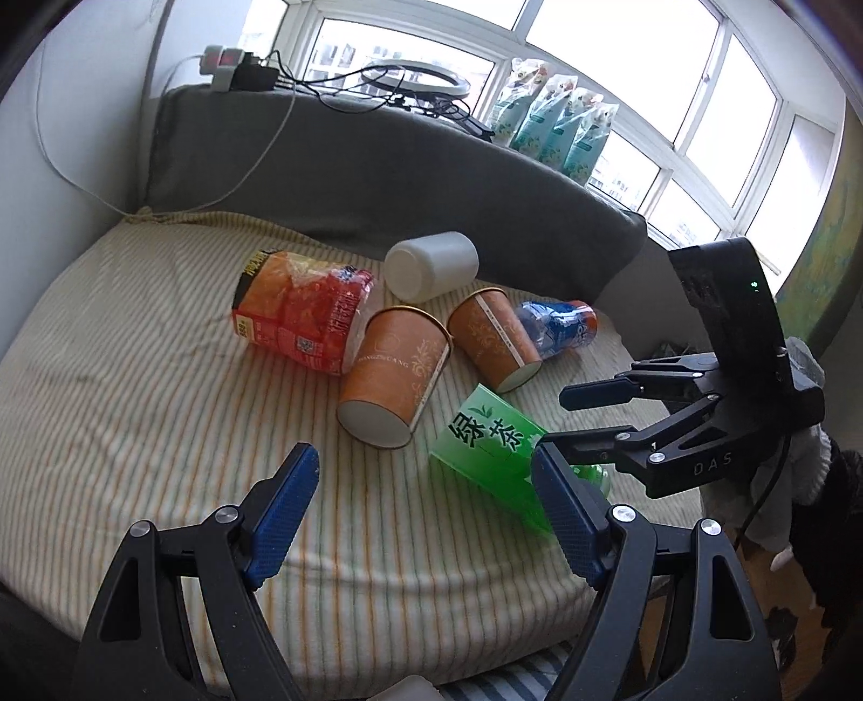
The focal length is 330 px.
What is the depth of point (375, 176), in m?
0.39
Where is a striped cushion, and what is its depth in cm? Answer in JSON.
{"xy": [196, 405], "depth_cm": 19.2}
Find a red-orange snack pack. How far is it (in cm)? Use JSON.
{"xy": [310, 310], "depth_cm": 20.7}
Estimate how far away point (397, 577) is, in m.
0.16
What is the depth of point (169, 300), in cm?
24.7
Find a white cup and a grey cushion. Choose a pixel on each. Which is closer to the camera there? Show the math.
White cup: at (424, 268), depth ≈ 32.6 cm
Grey cushion: at (361, 183), depth ≈ 39.7 cm
Compare the depths: 32.6 < 39.7
Closer: white cup
